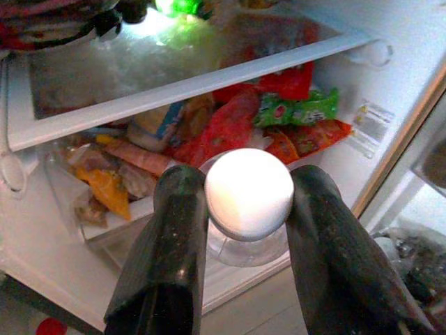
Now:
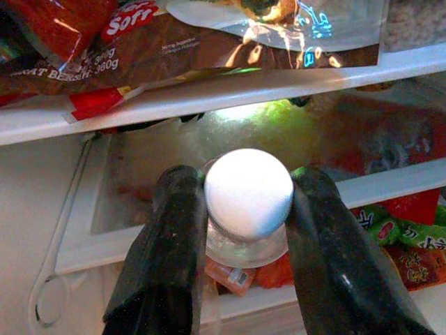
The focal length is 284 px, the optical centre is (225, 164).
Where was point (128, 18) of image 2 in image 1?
out of view
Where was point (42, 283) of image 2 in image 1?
out of view
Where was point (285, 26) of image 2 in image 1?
out of view
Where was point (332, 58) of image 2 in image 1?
out of view
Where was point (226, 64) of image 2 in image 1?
out of view
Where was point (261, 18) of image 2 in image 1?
out of view
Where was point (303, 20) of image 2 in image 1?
out of view
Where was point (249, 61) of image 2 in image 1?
out of view
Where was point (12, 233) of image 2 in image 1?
out of view
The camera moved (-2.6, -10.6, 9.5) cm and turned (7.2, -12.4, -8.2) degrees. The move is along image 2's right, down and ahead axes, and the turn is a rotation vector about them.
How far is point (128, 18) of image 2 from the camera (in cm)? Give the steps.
Same point in image 1: out of view, so can't triangulate
Depth ≈ 17.7 cm
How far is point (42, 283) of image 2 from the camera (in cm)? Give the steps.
Same point in image 1: out of view, so can't triangulate
Depth ≈ 24.9 cm
